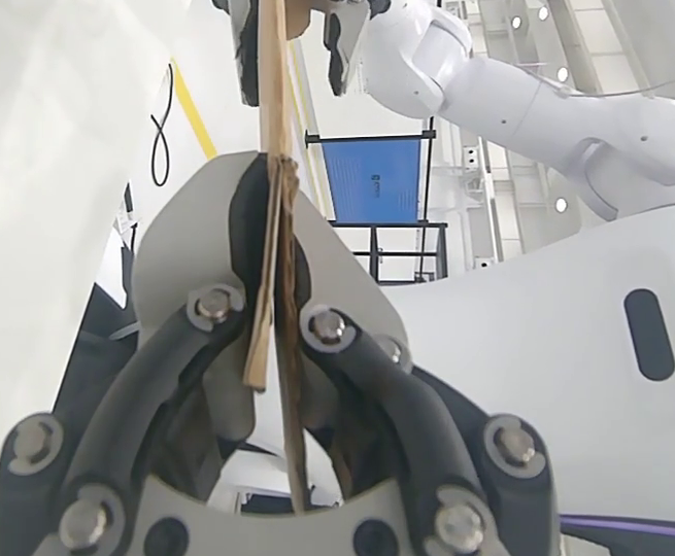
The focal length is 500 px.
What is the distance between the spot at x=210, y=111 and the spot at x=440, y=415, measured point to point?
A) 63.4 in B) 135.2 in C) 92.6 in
C) 92.6 in
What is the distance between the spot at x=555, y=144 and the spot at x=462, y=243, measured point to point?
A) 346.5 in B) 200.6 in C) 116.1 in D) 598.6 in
B) 200.6 in
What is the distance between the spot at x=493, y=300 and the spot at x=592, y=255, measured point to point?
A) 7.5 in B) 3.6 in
B) 3.6 in
